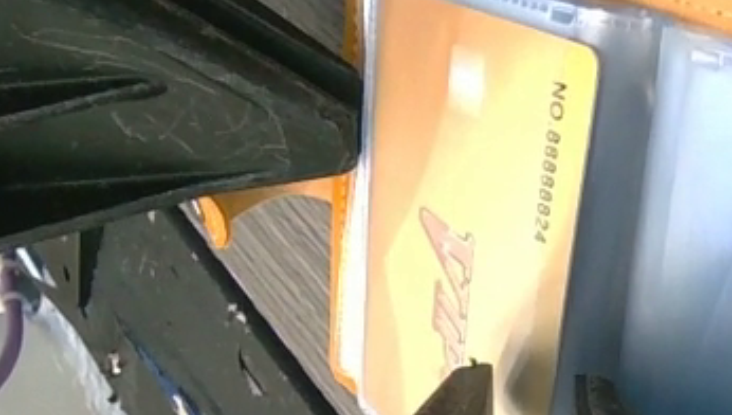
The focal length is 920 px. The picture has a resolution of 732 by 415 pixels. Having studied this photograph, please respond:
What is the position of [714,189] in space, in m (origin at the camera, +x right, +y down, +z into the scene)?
(0.046, -0.003, 0.115)

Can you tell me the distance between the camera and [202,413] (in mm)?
308

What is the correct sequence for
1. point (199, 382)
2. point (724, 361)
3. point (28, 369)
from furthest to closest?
point (28, 369)
point (199, 382)
point (724, 361)

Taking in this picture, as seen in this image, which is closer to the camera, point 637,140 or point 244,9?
point 637,140

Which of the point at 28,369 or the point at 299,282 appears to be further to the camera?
the point at 28,369

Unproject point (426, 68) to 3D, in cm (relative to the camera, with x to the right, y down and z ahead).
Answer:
(1.1, -2.3, 15.5)

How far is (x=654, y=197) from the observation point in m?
0.124

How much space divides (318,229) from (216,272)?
65 millimetres

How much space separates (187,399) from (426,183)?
0.598 feet

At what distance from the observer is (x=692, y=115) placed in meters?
0.117

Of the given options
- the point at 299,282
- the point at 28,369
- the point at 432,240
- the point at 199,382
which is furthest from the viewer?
the point at 28,369

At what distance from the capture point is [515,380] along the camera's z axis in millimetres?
147

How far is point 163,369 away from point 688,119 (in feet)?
0.796

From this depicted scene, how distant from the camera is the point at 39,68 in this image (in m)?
0.168

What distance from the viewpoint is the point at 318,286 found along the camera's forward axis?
228mm

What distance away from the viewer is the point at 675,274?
122 millimetres

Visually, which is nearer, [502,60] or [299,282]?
[502,60]

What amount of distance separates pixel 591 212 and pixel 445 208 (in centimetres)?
3.3

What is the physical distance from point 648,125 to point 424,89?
0.144 ft

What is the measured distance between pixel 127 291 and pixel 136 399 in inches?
1.59

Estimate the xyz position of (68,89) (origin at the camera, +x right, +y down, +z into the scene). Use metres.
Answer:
(-0.049, -0.019, 0.169)

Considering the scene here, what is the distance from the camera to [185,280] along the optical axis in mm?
295

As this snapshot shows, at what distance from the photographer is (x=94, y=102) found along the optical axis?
0.168 m
